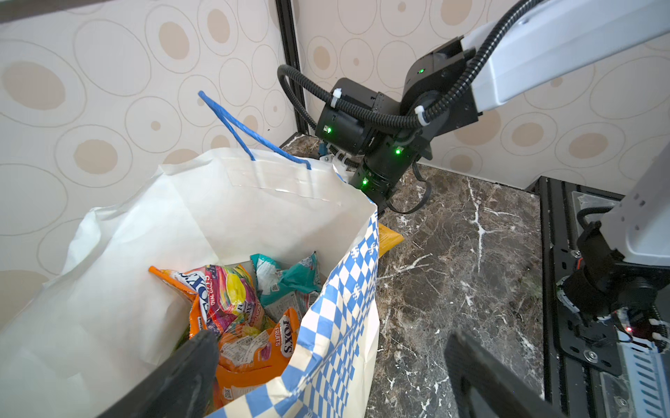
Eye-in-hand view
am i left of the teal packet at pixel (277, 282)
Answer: No
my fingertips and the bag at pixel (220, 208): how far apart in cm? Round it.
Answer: 29
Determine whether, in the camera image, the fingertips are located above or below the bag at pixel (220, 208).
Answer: Below
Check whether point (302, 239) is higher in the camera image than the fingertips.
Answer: Yes
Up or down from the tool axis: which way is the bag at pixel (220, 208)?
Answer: down
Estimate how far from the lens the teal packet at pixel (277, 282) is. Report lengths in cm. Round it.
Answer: 34
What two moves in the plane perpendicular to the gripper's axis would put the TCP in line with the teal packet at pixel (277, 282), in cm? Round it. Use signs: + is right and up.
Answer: -8, -16
